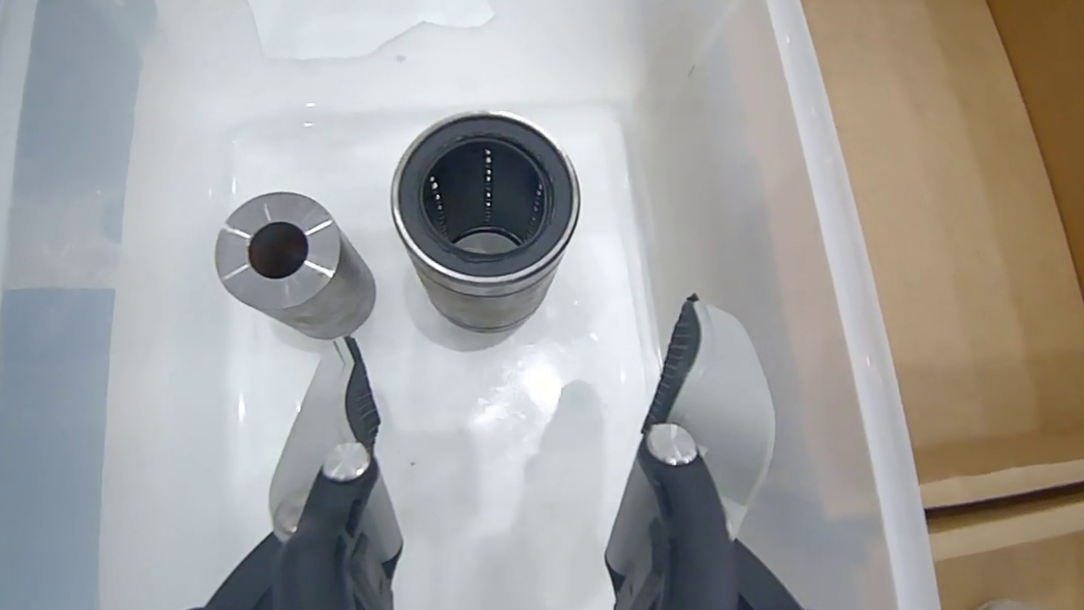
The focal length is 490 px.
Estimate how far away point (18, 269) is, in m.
0.099
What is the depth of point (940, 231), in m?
0.213
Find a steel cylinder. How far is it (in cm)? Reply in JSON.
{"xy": [292, 260], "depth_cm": 15.5}
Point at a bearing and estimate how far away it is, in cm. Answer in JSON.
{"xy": [486, 218], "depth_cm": 17.5}
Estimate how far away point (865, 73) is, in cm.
22.7
